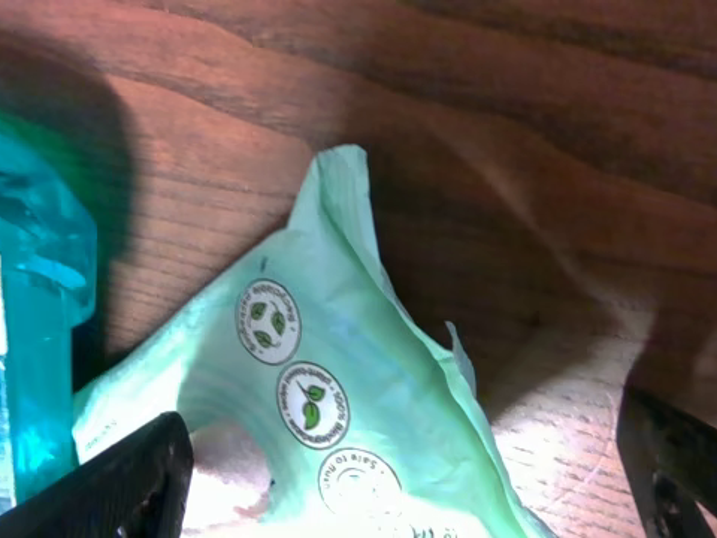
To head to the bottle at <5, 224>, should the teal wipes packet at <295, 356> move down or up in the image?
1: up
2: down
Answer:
1
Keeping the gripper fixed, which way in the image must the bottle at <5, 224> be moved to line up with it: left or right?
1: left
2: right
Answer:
2
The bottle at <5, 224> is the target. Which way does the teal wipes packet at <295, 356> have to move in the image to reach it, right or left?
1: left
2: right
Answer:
1
